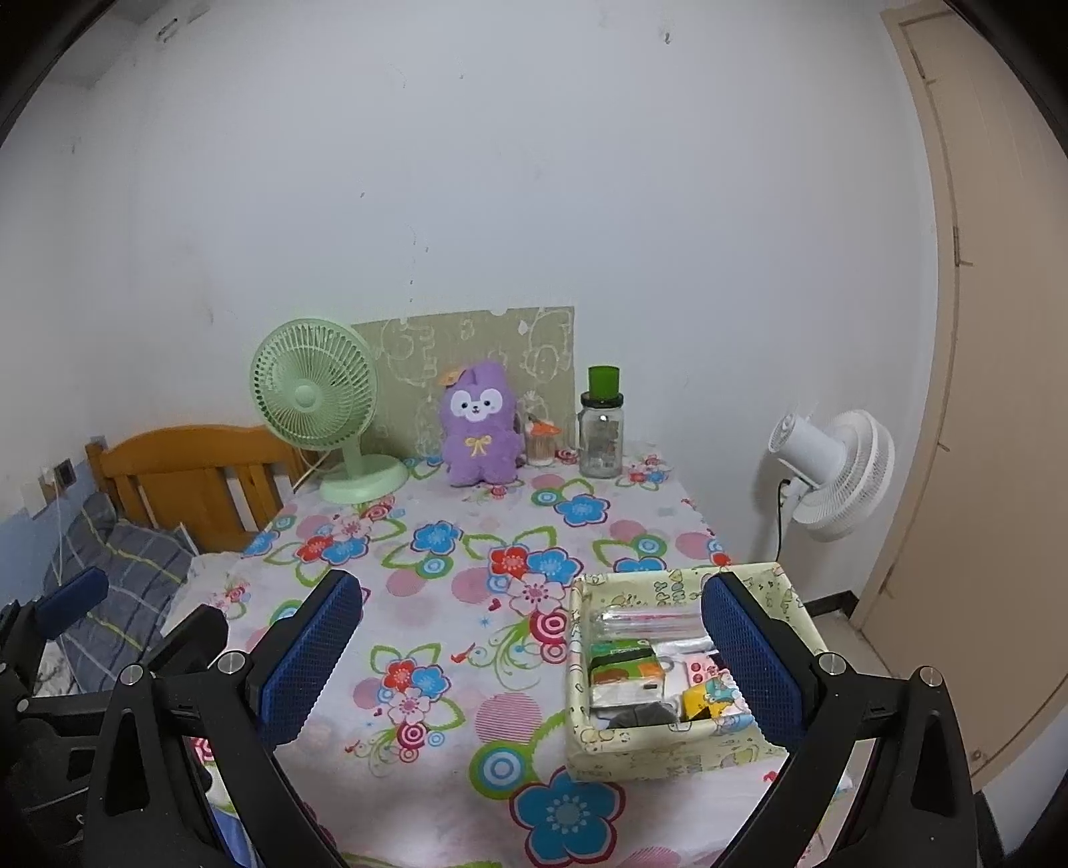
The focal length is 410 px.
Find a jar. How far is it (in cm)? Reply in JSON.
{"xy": [601, 435], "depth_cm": 67.9}
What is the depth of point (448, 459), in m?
0.707
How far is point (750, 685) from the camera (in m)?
0.076
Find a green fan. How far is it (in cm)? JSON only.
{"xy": [314, 401], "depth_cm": 54.5}
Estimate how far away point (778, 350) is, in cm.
76.2
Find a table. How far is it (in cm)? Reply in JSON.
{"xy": [468, 788], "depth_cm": 24.3}
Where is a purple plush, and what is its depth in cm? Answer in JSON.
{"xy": [479, 424], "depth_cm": 69.3}
